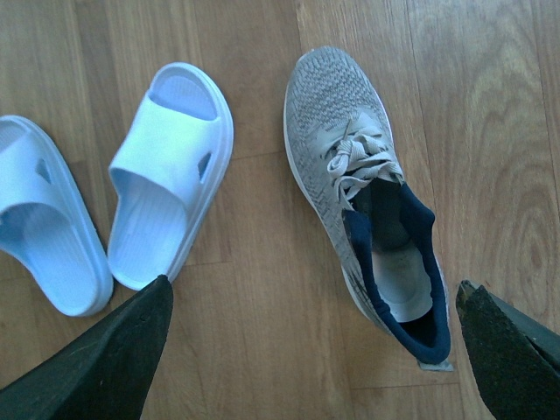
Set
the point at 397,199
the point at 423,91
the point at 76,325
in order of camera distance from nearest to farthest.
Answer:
the point at 397,199 → the point at 423,91 → the point at 76,325

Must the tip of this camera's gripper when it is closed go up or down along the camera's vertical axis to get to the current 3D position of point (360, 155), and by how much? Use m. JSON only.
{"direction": "up", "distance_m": 0.064}

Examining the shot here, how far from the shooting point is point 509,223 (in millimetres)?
326

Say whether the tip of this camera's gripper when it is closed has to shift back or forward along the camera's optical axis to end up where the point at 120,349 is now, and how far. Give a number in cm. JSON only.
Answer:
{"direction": "back", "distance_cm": 2.9}

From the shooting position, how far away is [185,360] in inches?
15.43

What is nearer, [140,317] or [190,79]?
[140,317]

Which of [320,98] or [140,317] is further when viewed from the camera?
[320,98]

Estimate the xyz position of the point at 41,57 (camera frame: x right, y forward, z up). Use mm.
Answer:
(-275, 400, 182)

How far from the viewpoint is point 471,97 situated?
326 millimetres

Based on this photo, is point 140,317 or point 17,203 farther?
point 17,203

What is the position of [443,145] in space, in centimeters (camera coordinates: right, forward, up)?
(15.6, 33.2, 6.6)

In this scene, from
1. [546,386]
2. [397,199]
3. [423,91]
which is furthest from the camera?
[423,91]

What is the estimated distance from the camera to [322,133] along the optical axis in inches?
11.14

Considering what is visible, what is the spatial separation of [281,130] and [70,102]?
0.248 metres

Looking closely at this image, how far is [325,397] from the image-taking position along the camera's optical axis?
1.200 feet

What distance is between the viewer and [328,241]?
35.6 cm

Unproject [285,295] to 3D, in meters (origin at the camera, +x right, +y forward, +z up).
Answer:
(0.007, 0.367, -0.084)

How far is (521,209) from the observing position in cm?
32.4

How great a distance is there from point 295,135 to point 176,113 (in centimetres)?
11.5

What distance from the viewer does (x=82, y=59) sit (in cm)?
39.1

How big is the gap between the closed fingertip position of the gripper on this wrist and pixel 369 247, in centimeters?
14.6

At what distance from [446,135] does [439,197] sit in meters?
0.059

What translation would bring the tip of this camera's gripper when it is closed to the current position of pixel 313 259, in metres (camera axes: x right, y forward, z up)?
(0.026, 0.258, -0.024)

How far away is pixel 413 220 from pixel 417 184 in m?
0.111

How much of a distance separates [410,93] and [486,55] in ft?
0.246

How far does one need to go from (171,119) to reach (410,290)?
0.861 feet

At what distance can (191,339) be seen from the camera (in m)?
0.389
